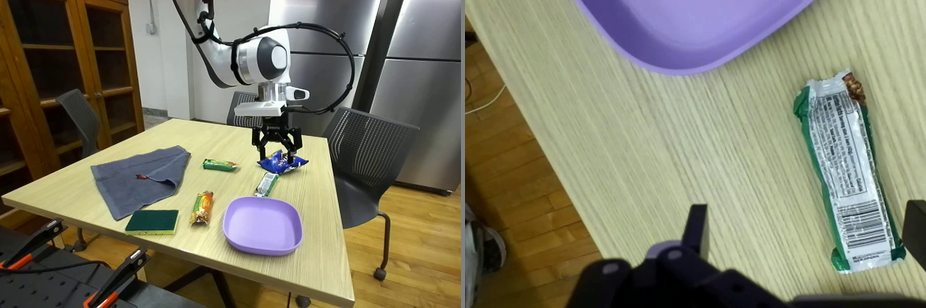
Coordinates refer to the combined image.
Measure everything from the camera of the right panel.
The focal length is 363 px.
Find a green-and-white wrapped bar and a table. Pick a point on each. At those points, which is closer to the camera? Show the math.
Green-and-white wrapped bar: at (850, 174), depth ≈ 22.7 cm
Table: at (724, 160), depth ≈ 26.7 cm
Depths: 22.7 < 26.7
Closer to the camera: green-and-white wrapped bar
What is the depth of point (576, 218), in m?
1.181
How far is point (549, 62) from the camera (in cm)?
26.9
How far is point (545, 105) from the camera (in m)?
0.281
